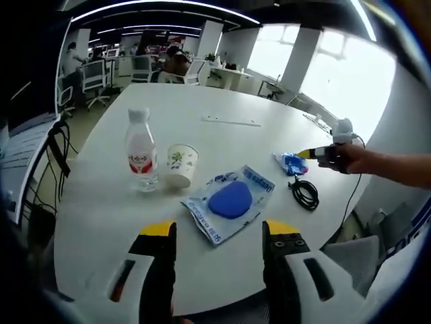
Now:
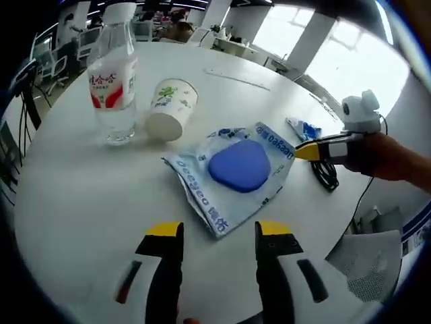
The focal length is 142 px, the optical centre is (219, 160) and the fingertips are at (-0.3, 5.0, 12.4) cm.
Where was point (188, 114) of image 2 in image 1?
[193, 170]
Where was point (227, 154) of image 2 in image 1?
[221, 194]
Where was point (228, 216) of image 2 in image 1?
[221, 233]
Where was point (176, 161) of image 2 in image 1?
[188, 203]
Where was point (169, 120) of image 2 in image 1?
[181, 178]
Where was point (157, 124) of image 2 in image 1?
[174, 180]
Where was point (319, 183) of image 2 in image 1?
[299, 205]
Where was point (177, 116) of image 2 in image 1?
[186, 174]
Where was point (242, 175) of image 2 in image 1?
[231, 207]
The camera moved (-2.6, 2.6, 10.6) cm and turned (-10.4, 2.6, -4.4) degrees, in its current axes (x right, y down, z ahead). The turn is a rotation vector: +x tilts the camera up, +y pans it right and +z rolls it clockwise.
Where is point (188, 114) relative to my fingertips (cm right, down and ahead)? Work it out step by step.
Match in image 1: (193, 170)
Lens distortion: too large to triangulate
Estimated depth ~ 18.1 cm
Right of the camera ~ -4.2 cm
Down from the camera ~ -6.2 cm
From the fingertips = (right, down, depth) - fingertips = (-4.2, -6.2, 18.1) - (-0.3, 5.0, 12.4) = (-3.9, -11.2, 5.7) cm
Would the fingertips close on that exact spot? no
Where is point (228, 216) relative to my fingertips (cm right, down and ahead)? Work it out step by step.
Match in image 1: (221, 233)
Lens distortion: small
Without the rotation = (221, 233) rotated by (10.4, -2.6, 4.4) degrees = (210, 203)
Parallax in x = 210 - 228 = -18 px
Pixels from centre = 210 - 219 = -9 px
Depth = (focal length * move right - pixels from centre * move ahead) / parallax = (142 * (-2.6) - (-9) * 10.6) / (-18) = (-369.2 - (-95.4)) / (-18) = -273.8 / (-18) = 15.2 cm
Right of the camera ~ 0.9 cm
Down from the camera ~ 6.3 cm
From the fingertips = (right, down, depth) - fingertips = (0.9, 6.3, 15.2) - (-0.3, 5.0, 12.4) = (1.2, 1.3, 2.8) cm
Would the fingertips close on that exact spot? no
